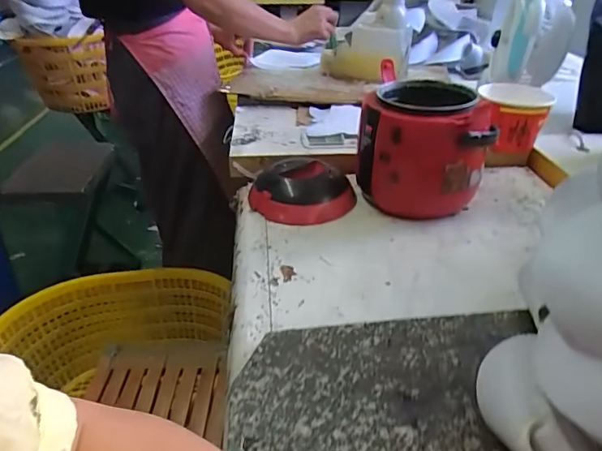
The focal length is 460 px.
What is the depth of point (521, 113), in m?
0.778
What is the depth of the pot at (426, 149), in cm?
69.9
